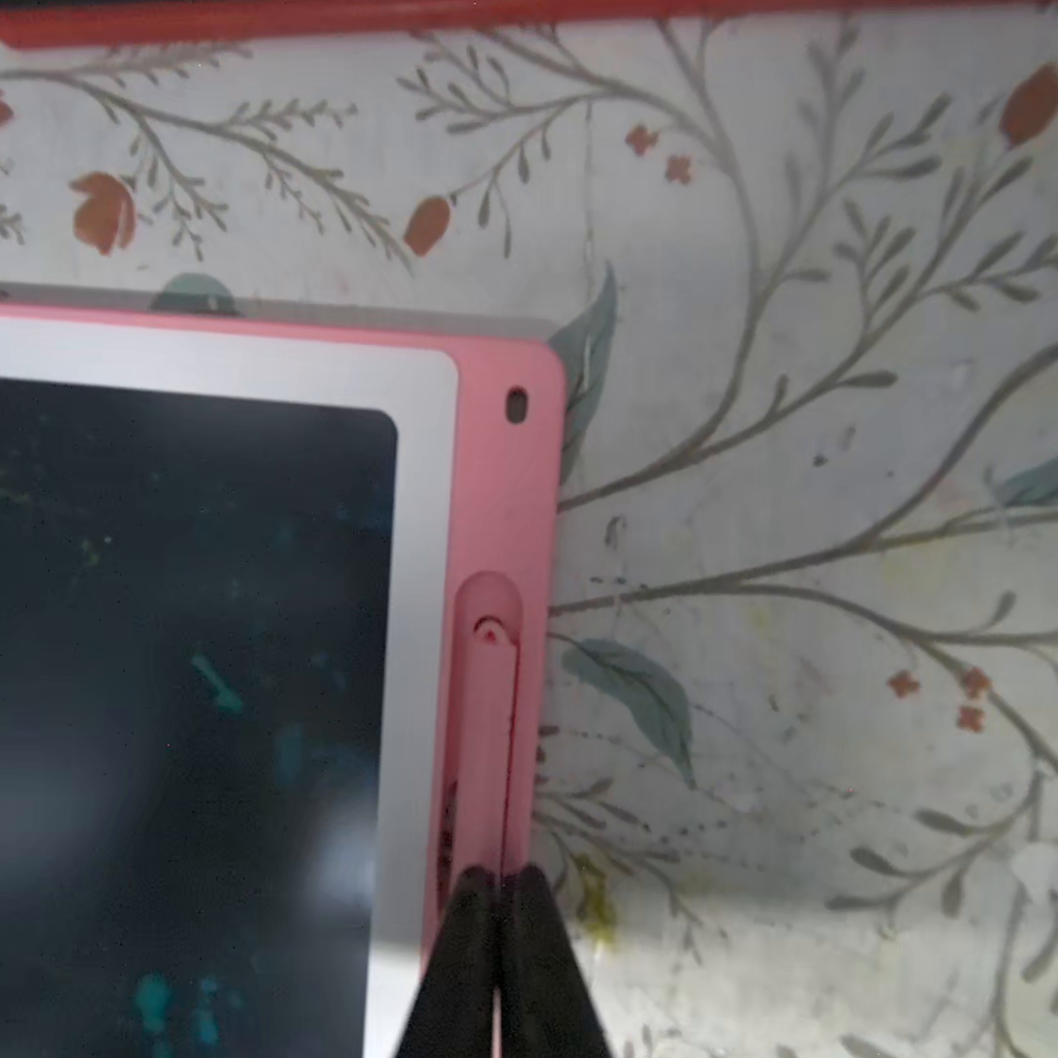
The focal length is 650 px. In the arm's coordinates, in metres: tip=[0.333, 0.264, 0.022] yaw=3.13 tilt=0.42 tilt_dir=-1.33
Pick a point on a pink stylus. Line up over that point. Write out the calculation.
Pink stylus: at (489, 726)
Going straight down, the gripper lands at: (512, 903)
Offset right in the image ≈ -0.004 m
Offset up in the image ≈ 0.023 m
Image right, in the arm's axes = (cos(yaw), sin(yaw)) = (cos(3.13), sin(3.13)) = (-1.000, 0.012)
Image up, in the arm's axes = (-sin(yaw), cos(yaw)) = (-0.012, -1.000)
Move = offset right · image right + offset up · image up = -0.004 · (-1.000, 0.012) + 0.023 · (-0.012, -1.000) = (0.004, -0.023) m
New position = tip + move = (0.333, 0.264) + (0.004, -0.023) = (0.337, 0.241) m
Length of the move = √(0.004² + (-0.023)²) = 0.023 m
Already lined up (within 0.02 m)? 0.023 ≥ 0.02, so no
